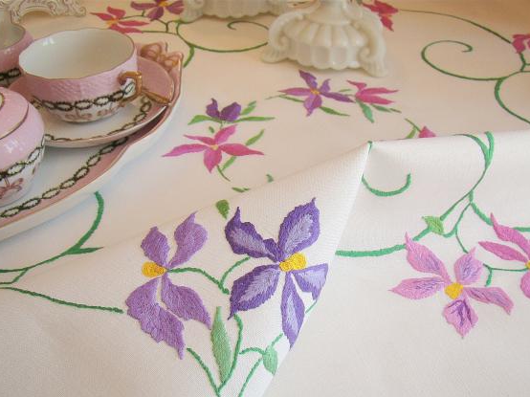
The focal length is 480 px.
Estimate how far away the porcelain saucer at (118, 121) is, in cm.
42.7
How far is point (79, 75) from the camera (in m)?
0.42
